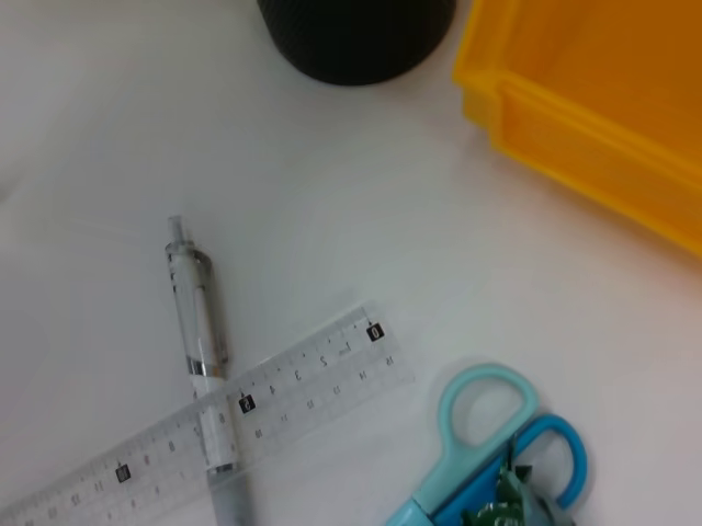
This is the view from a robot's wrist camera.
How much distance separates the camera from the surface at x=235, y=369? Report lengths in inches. About 9.4 inches
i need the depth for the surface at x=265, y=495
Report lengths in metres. About 0.225 metres
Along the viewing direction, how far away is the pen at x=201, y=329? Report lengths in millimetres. About 237 millimetres
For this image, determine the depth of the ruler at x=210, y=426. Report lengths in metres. About 0.224 metres
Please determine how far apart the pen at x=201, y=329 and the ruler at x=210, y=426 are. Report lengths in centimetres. About 3.5 centimetres
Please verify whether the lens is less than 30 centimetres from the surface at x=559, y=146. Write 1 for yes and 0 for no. 1
